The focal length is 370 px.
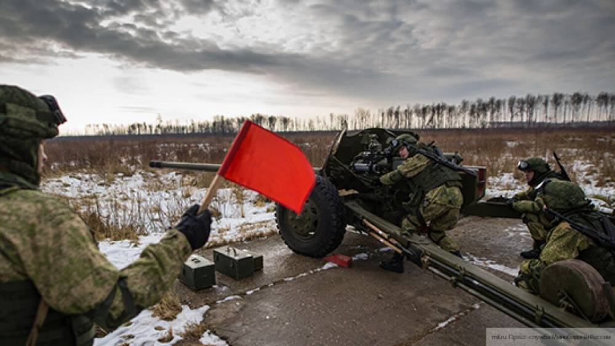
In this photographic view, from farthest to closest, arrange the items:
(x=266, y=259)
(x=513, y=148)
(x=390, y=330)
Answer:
(x=513, y=148)
(x=266, y=259)
(x=390, y=330)

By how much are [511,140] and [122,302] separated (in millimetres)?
31295

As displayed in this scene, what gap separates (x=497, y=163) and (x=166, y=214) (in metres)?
11.5

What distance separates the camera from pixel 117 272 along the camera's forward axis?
138cm

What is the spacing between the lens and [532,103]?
7850 cm

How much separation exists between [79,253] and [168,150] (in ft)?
63.2

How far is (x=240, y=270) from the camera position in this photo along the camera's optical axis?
405 centimetres

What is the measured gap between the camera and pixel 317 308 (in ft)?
11.2

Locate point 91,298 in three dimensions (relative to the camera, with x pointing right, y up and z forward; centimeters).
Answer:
(-74, -43, 128)

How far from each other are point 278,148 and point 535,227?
4.12 m

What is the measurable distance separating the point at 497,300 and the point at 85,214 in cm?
625

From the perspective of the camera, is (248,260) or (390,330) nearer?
(390,330)

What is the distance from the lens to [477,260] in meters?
4.79

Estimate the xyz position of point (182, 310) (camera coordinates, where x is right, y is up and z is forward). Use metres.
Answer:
(-1.14, -1.24, 3.37)

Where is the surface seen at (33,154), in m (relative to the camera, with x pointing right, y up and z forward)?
(-1.04, 0.07, 1.41)

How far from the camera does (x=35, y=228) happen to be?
1.24m

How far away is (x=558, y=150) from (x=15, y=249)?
21377mm

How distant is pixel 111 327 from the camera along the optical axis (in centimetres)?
141

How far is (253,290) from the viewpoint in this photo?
3812 millimetres

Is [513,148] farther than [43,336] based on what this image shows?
Yes

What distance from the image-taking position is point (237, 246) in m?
5.32

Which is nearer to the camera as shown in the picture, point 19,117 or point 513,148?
point 19,117

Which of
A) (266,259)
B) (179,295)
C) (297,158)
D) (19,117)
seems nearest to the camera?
(19,117)
